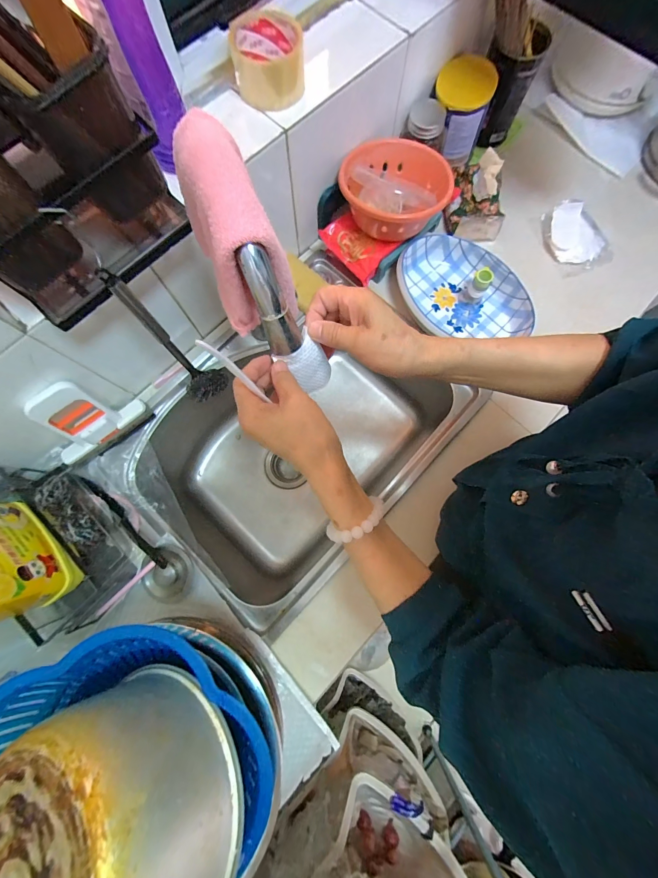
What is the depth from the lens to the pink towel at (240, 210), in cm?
27.3
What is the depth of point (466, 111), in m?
0.534
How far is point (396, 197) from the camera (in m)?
0.492
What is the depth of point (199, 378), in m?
0.414
